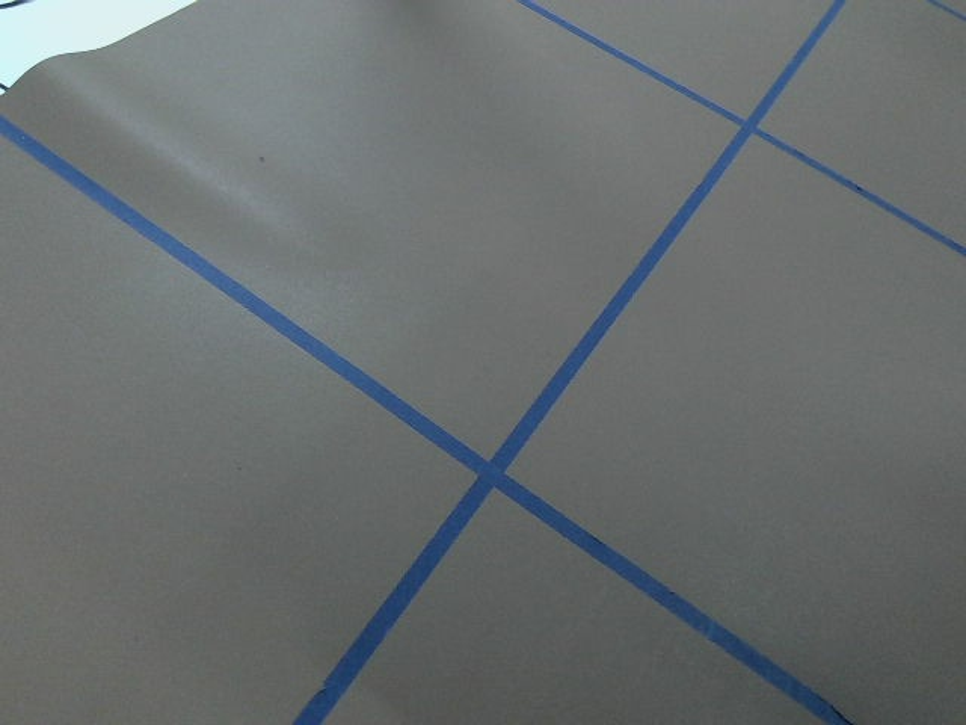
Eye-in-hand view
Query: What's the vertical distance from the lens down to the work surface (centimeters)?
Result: It's 34.7 centimeters up.
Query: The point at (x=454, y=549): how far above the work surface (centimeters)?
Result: It's 0.0 centimeters up.
